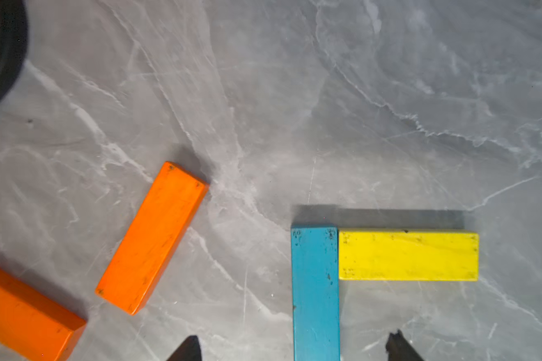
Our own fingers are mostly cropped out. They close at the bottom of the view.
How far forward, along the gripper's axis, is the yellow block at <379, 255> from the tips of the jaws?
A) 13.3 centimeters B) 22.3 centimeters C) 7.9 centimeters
C

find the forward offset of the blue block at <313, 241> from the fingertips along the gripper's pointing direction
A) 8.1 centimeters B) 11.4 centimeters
A

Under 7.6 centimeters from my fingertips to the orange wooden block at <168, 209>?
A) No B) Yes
A

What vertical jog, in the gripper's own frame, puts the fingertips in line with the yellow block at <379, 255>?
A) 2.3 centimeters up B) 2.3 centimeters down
B

